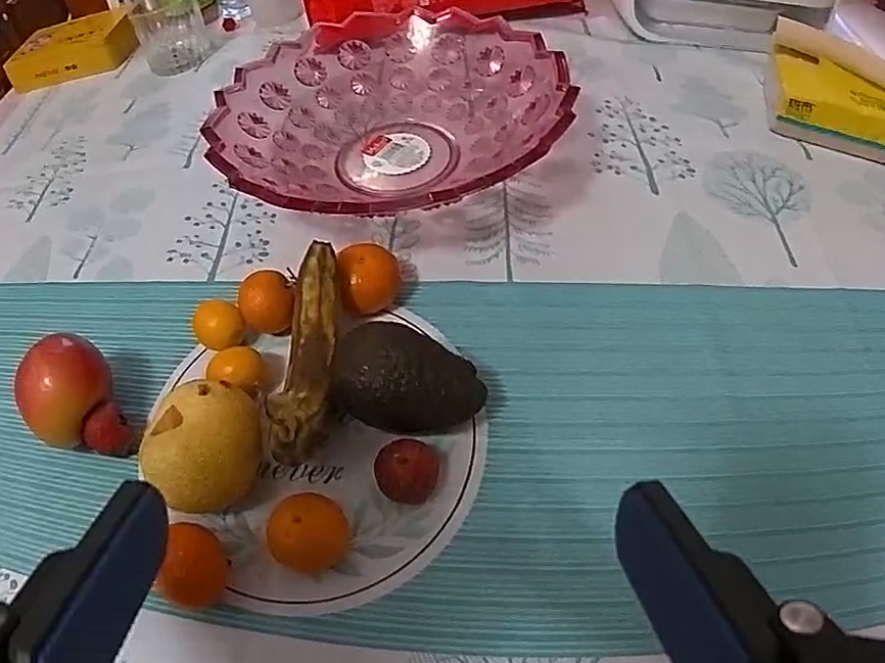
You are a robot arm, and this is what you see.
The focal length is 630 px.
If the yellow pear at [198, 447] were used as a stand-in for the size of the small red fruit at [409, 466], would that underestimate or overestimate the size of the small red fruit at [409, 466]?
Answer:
overestimate
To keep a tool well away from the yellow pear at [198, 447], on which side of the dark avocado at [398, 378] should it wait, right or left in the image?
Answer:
right
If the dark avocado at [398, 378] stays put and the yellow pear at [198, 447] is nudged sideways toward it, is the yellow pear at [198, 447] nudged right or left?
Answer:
right
